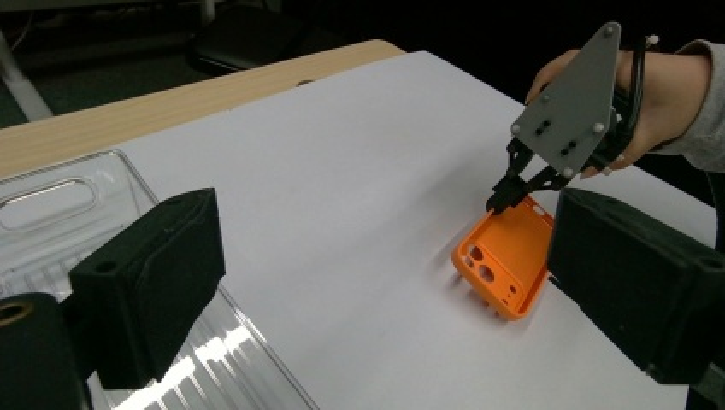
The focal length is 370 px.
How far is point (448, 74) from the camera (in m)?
0.617
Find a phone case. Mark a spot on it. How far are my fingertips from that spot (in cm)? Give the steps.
Where the fingertips would meet: pixel (395, 226), depth ~ 11.2 cm
Phone case: pixel (505, 265), depth ~ 34.0 cm
Ahead = object depth - fingertip depth = 34.0 - 11.2 = 22.8 cm
Right of the fingertips ~ 12.3 cm
Down from the fingertips ~ 5.0 cm
Distance = sqrt(ahead**2 + right**2 + down**2) = sqrt(22.8**2 + 12.3**2 + 5.0**2) = 26.4 cm
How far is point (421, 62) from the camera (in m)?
0.630
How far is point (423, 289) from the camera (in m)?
0.309
